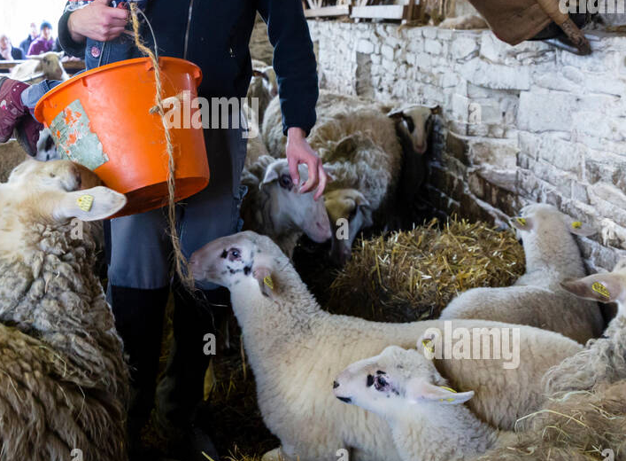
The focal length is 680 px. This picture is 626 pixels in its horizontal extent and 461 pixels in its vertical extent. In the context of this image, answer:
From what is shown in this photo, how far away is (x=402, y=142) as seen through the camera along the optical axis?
5.46 m

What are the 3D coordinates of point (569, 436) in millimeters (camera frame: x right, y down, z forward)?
(653, 524, 1956)

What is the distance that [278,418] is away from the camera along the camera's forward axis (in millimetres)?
2587

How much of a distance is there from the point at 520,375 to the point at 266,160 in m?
2.32

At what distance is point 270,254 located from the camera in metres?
2.80

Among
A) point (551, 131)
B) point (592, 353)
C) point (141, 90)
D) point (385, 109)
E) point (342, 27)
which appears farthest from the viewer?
point (342, 27)

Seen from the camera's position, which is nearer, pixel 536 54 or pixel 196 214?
pixel 196 214

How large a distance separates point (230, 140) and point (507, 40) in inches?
67.8

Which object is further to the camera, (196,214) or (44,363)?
(196,214)

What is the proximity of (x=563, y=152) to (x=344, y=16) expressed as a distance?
567 cm

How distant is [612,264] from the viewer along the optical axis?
137 inches

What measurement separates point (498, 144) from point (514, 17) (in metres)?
1.38

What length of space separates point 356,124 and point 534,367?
3024mm

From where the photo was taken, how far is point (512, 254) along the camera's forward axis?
4.11 m

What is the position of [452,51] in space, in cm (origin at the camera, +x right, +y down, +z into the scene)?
(102, -134, 515)

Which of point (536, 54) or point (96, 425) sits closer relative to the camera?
point (96, 425)

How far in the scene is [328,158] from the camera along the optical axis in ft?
16.2

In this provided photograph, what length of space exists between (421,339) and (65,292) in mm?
1256

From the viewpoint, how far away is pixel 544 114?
4017mm

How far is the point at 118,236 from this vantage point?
227cm

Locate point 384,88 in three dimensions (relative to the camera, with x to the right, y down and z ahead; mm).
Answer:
(732, -1484, 7107)

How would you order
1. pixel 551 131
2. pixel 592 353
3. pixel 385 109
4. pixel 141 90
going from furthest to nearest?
pixel 385 109 > pixel 551 131 > pixel 592 353 > pixel 141 90

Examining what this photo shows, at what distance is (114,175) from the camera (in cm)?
172
